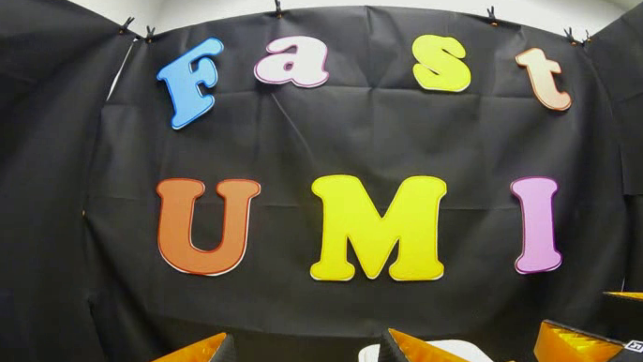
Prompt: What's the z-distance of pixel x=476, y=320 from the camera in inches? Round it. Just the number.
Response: 25

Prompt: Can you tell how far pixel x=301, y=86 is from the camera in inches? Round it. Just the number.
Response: 33

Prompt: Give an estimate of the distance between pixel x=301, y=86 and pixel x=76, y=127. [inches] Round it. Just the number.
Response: 28

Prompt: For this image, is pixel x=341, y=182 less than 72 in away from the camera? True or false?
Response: True.

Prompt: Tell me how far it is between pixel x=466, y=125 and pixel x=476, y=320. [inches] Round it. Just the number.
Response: 24

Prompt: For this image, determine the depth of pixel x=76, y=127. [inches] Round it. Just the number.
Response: 27

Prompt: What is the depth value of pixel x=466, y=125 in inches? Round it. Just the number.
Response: 31

